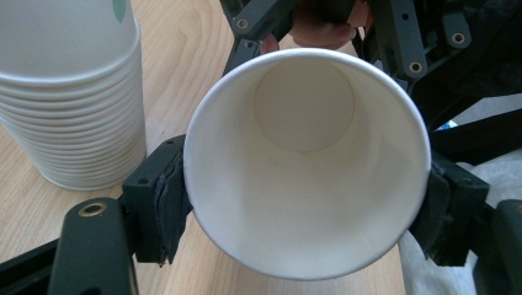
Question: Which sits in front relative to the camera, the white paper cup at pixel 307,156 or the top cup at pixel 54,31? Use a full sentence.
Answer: Looking at the white paper cup at pixel 307,156 and the top cup at pixel 54,31, the camera sits closer to the top cup.

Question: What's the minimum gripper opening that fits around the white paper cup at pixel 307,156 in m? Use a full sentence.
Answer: To fit around the white paper cup at pixel 307,156, the fingers should spread 0.072 meters.

